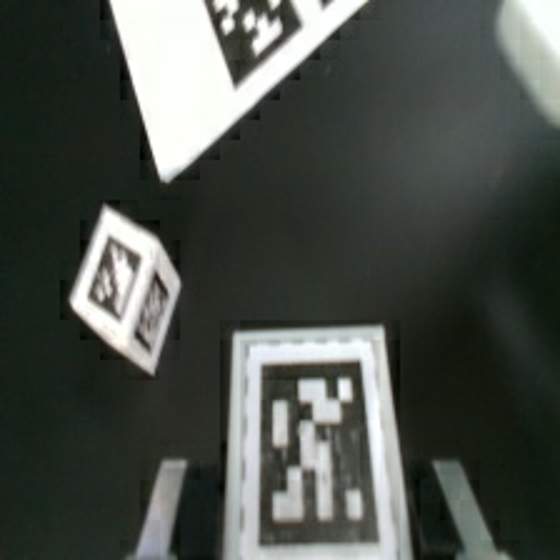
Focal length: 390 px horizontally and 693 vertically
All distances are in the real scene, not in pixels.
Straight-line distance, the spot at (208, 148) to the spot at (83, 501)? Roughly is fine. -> 120 mm.
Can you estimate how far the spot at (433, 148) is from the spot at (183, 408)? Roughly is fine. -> 150 mm.
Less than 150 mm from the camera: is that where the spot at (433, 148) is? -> No.
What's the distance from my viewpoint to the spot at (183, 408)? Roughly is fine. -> 195 mm.
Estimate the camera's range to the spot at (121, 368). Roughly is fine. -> 203 mm.
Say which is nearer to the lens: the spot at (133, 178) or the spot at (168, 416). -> The spot at (168, 416).
